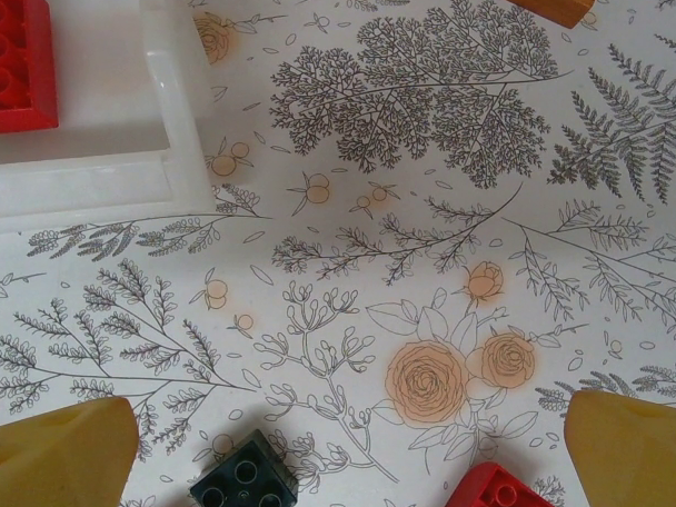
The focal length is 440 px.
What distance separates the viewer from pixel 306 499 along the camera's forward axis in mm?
193

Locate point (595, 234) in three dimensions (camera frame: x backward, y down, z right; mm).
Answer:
(-219, -10, 133)

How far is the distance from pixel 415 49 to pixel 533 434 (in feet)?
0.66

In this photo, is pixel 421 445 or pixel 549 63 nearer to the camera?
pixel 421 445

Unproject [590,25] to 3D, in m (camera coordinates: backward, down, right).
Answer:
(-0.236, -0.128, 0.141)

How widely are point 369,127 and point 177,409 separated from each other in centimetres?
16.3

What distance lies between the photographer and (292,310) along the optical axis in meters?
0.20

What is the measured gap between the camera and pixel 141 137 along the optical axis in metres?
0.21

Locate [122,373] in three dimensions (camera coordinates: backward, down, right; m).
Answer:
(-0.197, 0.054, -0.097)

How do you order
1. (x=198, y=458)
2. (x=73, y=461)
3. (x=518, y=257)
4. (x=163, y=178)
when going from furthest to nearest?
(x=518, y=257)
(x=198, y=458)
(x=163, y=178)
(x=73, y=461)

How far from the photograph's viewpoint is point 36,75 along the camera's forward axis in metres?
0.19

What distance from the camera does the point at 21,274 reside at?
0.20 m

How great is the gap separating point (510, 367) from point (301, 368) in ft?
0.33

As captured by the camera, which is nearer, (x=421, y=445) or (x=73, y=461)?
(x=73, y=461)

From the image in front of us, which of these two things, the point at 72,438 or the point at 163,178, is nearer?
the point at 72,438

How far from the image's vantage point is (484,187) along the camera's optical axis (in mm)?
219

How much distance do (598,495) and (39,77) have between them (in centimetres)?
24.8

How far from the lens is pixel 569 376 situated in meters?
0.21

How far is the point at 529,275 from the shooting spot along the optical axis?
0.21 metres

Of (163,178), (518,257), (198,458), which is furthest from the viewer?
(518,257)

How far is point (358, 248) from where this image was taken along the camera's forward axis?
0.21 meters

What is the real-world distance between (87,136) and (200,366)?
0.12 meters

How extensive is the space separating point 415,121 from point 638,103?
126mm
